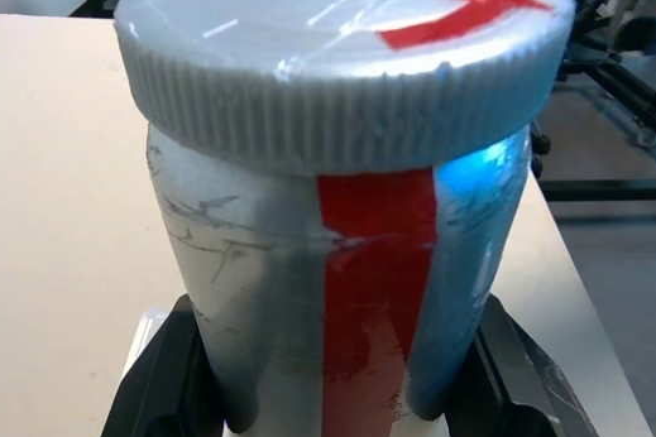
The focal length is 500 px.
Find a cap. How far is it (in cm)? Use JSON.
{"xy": [303, 70], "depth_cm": 4.7}
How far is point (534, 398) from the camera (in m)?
0.078
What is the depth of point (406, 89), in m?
0.048
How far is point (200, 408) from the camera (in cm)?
8.7
